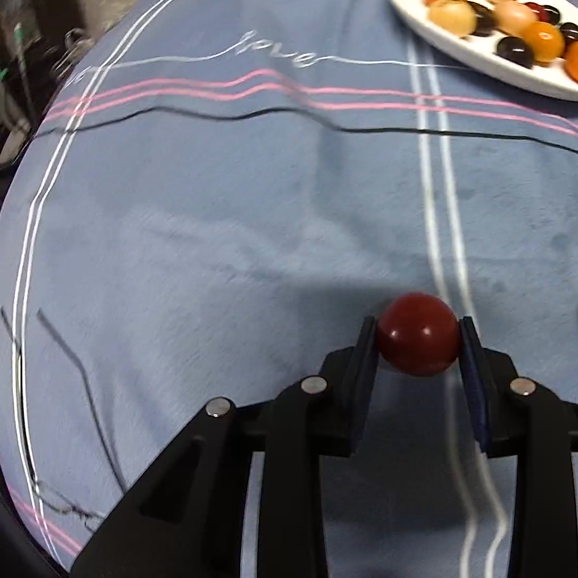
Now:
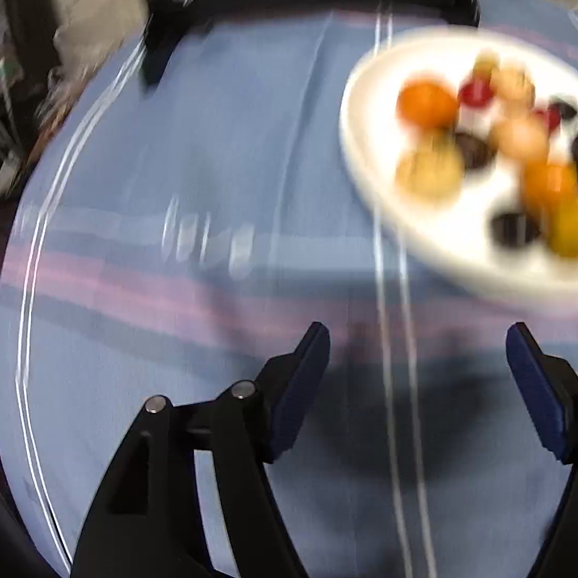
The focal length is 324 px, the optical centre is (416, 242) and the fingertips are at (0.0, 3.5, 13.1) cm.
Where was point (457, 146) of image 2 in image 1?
[470, 5]
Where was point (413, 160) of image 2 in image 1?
[440, 1]
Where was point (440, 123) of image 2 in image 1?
out of view
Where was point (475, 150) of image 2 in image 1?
[482, 10]
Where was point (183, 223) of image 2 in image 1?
[257, 44]
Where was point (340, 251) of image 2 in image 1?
[384, 54]
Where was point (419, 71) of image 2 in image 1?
out of view
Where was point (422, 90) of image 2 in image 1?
out of view
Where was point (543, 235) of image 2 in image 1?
[537, 59]
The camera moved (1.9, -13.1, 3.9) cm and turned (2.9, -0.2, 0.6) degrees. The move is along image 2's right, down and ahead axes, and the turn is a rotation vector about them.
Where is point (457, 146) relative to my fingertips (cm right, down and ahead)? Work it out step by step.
Same point in image 1: (470, 5)
Lens distortion: too large to triangulate
Estimated depth ≈ 19.2 cm
Right of the camera ≈ 2.6 cm
Down from the camera ≈ -5.9 cm
From the fingertips = (right, down, depth) - fingertips = (2.6, -5.9, 19.2) - (0.0, 3.5, 13.1) = (2.6, -9.4, 6.1) cm
Between the fingers? no
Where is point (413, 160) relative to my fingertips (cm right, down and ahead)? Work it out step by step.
Same point in image 1: (440, 1)
Lens distortion: too large to triangulate
Estimated depth ≈ 17.0 cm
Right of the camera = (x - centre x) × depth / focal length = (413 - 416) × 17.0 / 324 = -0.2 cm
Down from the camera = (y - centre y) × depth / focal length = (160 - 242) × 17.0 / 324 = -4.3 cm
From the fingertips = (right, down, depth) - fingertips = (-0.2, -4.3, 17.0) - (0.0, 3.5, 13.1) = (-0.2, -7.8, 3.9) cm
Between the fingers? no
